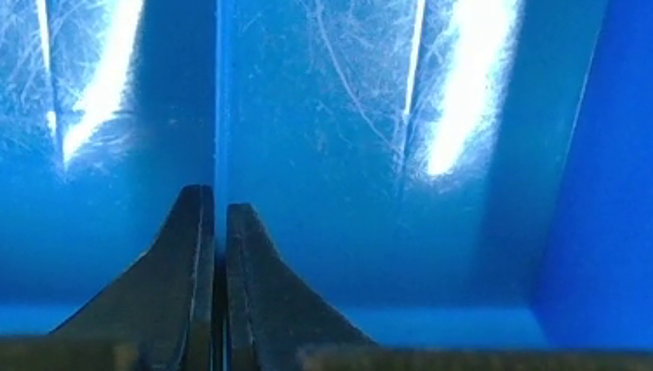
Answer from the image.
Measured from the camera, pixel (23,51) is 16.9 centimetres away.
From the camera's viewpoint, the closer of pixel (568,110) and pixel (260,323) is pixel (260,323).
Relative to the camera, pixel (472,161) sits at a depth of 20.2 centimetres.
Pixel (101,248) has a depth from the camera of 19.5 centimetres.
Pixel (61,253) lies at roughly 19.4 centimetres from the camera.
Pixel (215,28) is at a depth of 16.7 centimetres.
